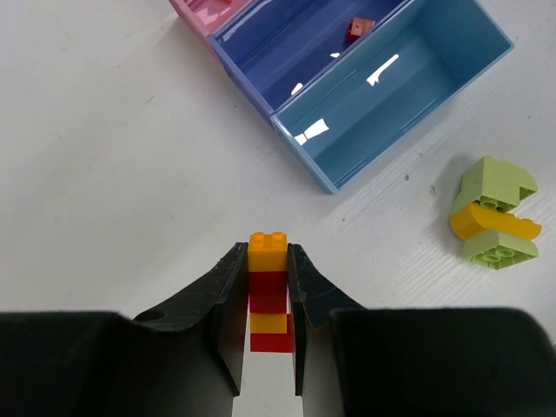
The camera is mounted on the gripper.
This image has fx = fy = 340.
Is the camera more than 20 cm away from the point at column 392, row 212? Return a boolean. true
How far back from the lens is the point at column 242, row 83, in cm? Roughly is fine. approx. 25 cm
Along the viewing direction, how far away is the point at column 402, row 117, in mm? approx. 310 mm
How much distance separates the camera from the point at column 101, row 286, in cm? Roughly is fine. approx. 33 cm
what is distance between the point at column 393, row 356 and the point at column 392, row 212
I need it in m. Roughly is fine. approx. 0.30 m
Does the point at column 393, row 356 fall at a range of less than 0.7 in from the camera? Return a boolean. false
